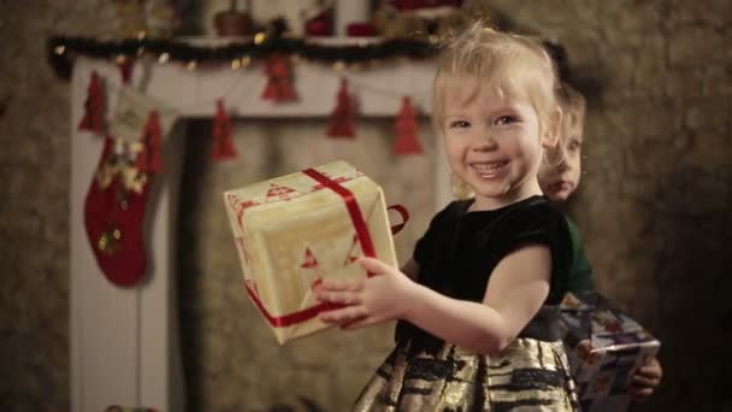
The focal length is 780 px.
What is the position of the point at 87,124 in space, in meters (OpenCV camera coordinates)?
(-0.93, -0.27, 2.61)

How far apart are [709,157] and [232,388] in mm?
1921

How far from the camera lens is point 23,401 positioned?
310 centimetres

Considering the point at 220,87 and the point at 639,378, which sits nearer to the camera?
the point at 639,378

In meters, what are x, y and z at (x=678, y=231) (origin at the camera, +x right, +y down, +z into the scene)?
(1.08, 0.09, 2.71)

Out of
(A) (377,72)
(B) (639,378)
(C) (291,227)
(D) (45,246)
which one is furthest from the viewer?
(D) (45,246)

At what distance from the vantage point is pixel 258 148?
2.88 m

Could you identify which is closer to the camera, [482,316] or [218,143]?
[482,316]

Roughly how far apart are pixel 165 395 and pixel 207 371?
27 centimetres

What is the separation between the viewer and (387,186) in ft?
9.26

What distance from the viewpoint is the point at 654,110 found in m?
2.70

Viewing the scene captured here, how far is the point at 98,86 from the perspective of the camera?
262 cm

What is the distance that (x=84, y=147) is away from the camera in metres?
2.70

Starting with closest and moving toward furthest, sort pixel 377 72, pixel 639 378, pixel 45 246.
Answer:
1. pixel 639 378
2. pixel 377 72
3. pixel 45 246

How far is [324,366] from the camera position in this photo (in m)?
2.93

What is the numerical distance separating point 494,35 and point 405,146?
147cm

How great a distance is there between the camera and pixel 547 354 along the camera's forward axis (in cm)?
99

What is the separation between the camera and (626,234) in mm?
2738

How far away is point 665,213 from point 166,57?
5.79 feet

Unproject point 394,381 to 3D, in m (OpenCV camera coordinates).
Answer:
(0.04, 0.23, 1.04)

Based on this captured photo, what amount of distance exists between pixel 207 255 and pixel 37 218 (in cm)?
66

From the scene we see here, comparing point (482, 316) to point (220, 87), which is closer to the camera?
point (482, 316)

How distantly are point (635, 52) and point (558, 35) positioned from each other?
273mm
